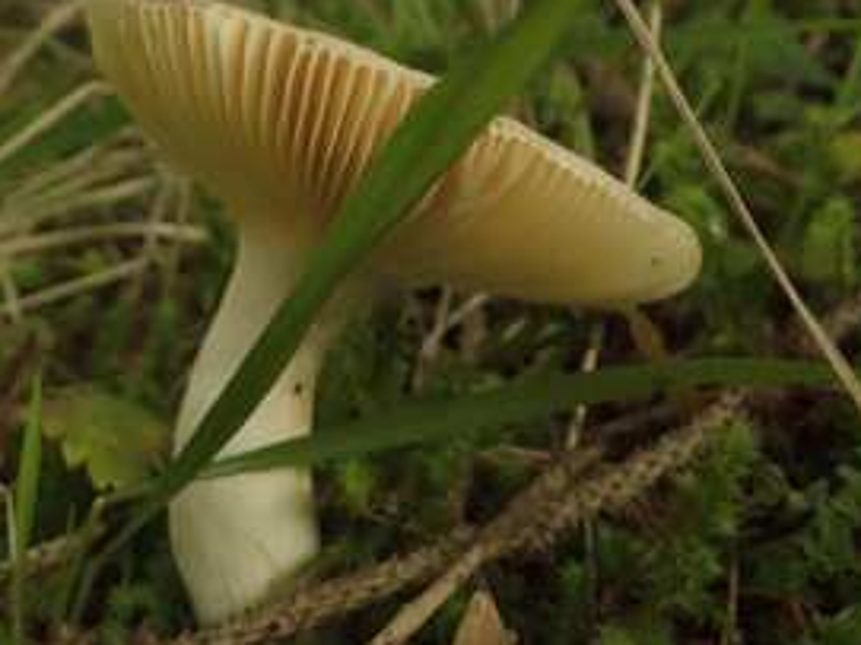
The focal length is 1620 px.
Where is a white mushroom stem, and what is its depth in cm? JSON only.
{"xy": [255, 503], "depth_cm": 17.6}
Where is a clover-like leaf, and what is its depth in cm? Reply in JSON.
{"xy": [106, 436], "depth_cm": 18.4}
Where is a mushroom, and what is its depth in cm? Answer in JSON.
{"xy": [284, 198], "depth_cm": 17.2}
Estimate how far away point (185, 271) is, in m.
0.246
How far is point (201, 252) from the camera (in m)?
0.246
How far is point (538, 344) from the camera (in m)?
0.200
